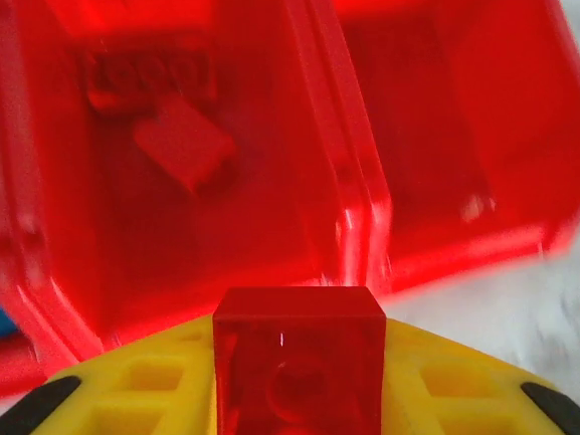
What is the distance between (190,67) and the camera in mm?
211

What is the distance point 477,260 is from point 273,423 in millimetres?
156

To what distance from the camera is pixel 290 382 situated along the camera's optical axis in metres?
0.074

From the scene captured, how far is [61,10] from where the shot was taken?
182mm

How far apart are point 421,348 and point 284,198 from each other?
0.494 feet

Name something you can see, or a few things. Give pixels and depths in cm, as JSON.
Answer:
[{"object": "bin", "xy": [267, 208], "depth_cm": 21.8}, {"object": "red brick", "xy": [298, 369], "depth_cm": 7.4}]

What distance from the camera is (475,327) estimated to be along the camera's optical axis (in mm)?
226

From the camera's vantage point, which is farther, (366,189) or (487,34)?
(487,34)

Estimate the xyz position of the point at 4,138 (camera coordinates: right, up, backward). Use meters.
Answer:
(-0.100, 0.028, -0.138)

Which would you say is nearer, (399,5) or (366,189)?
(366,189)

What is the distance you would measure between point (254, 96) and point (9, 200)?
0.439 ft

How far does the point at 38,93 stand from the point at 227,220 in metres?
0.103

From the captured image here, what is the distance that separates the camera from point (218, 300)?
6.60 inches

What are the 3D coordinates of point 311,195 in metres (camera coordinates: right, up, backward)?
(0.010, 0.010, -0.186)

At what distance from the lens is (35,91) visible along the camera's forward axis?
147 mm

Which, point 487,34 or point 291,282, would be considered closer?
point 291,282

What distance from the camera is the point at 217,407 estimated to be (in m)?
0.073

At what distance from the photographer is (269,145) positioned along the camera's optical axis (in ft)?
0.729
